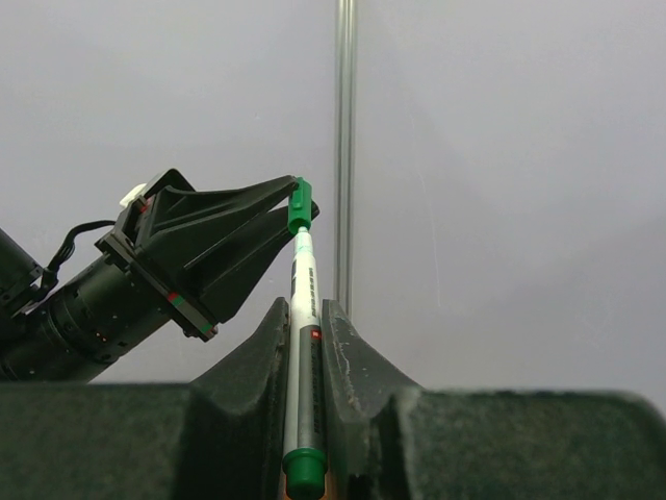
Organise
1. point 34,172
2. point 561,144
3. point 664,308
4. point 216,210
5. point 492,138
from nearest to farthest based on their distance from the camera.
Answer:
1. point 216,210
2. point 34,172
3. point 664,308
4. point 561,144
5. point 492,138

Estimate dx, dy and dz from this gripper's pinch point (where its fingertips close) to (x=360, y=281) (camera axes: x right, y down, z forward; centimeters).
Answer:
(6.7, 5.0, 84.4)

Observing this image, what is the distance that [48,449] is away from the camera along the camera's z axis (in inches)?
1.18

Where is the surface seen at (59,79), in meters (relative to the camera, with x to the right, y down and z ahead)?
(-0.360, -0.224, 0.572)

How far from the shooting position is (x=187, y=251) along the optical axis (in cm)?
22.3

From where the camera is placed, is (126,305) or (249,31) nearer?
(126,305)

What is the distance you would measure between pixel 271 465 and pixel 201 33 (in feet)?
2.496

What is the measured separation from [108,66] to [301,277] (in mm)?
600

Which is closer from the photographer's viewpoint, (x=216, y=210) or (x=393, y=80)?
(x=216, y=210)

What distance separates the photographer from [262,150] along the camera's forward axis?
0.817 m

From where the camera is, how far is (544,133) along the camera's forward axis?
69.2 centimetres

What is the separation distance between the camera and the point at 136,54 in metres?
0.640

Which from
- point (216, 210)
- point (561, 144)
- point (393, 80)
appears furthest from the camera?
point (393, 80)

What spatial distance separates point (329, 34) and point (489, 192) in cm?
44.4

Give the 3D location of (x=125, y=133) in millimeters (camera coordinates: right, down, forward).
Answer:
(-303, -169, 639)

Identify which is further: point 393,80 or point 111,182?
point 393,80

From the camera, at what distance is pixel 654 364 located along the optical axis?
0.644 metres

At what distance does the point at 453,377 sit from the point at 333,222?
39.5cm

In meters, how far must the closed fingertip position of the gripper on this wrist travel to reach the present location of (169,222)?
0.130

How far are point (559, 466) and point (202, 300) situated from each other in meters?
0.221

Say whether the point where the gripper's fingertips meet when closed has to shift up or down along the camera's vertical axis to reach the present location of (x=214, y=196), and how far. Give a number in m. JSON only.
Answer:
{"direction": "up", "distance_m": 0.051}

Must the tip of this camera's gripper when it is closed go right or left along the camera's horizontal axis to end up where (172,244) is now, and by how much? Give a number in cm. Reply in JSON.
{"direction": "left", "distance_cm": 7.2}

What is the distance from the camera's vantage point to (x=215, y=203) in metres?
0.256

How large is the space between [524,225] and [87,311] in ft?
2.175

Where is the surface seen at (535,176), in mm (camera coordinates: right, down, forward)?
(312, -113, 711)

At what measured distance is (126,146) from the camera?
0.641m

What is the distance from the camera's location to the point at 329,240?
0.974m
